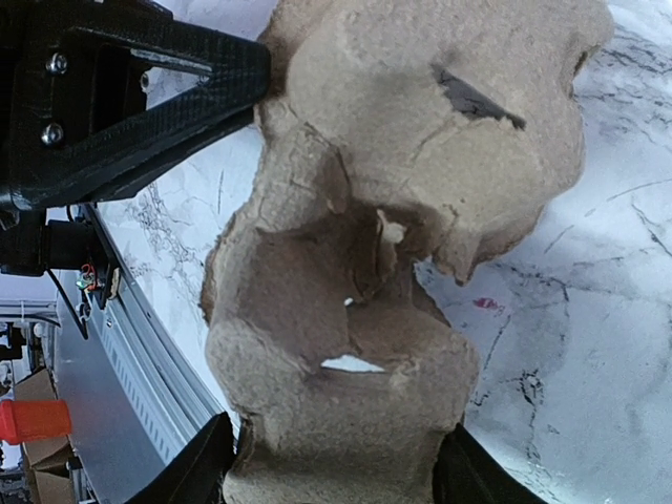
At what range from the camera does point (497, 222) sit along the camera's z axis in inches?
2.90

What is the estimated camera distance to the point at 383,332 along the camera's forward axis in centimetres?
7.5

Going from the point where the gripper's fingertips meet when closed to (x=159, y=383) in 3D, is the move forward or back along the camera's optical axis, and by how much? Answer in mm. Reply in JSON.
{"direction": "forward", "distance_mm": 179}

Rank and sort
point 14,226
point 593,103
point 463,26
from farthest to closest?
1. point 14,226
2. point 593,103
3. point 463,26

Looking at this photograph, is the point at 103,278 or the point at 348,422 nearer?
the point at 348,422

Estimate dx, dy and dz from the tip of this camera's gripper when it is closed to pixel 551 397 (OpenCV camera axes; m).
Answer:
(0.078, 0.001, 0.011)

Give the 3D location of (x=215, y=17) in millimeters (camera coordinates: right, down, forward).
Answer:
(-100, -207, 269)

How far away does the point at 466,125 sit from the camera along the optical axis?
0.06 metres

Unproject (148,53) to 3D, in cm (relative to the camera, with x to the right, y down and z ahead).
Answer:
(-4.8, -5.3, 8.0)

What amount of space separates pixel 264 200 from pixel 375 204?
0.086 ft

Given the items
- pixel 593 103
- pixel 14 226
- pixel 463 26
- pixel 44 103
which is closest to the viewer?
pixel 463 26

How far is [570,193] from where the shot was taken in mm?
107

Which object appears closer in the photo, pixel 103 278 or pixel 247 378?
pixel 247 378

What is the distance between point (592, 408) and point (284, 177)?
125mm

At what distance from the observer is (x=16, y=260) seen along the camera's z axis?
296mm

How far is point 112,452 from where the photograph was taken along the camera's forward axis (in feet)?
1.19

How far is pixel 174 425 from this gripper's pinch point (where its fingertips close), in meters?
0.23

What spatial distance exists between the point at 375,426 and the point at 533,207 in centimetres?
5.6

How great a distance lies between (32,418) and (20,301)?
22.4 cm

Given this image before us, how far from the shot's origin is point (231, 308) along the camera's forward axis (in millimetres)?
64

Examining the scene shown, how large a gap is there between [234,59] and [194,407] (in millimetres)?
239

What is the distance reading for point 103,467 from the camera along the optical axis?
0.40 m

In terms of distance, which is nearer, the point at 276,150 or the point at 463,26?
the point at 463,26

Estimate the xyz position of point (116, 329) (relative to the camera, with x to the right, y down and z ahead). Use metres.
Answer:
(-0.229, 0.087, 0.341)

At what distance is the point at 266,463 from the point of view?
0.07 m

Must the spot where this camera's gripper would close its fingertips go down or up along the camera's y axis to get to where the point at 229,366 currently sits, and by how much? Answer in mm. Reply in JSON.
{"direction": "up", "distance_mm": 30}

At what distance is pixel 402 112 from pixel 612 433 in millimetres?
126
